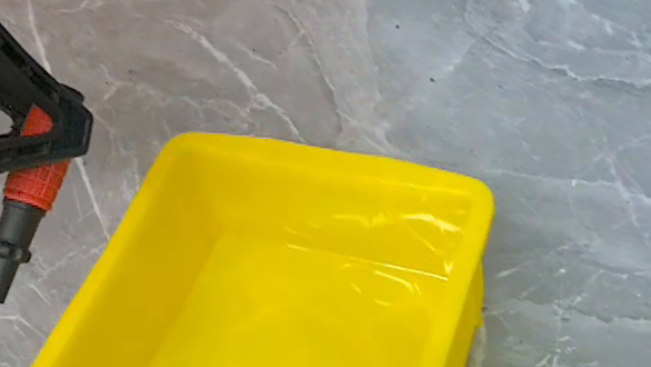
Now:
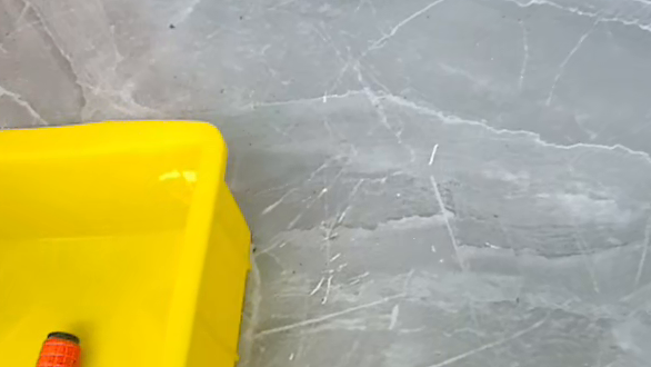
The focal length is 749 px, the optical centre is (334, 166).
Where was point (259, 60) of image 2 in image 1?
[512, 130]
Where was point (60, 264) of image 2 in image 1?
[301, 271]
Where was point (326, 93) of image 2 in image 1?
[575, 178]
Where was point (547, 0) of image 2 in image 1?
out of view
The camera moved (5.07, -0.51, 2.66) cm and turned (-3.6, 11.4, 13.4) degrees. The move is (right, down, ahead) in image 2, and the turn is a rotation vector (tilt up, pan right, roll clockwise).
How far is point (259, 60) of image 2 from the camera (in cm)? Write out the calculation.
Match in image 1: (512, 130)
Lens distortion: small, but non-square pixels can throw off triangulation
Depth ≈ 44.0 cm
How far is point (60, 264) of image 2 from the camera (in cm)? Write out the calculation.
Match in image 1: (301, 271)
Lens distortion: small, but non-square pixels can throw off triangulation
Depth ≈ 38.6 cm
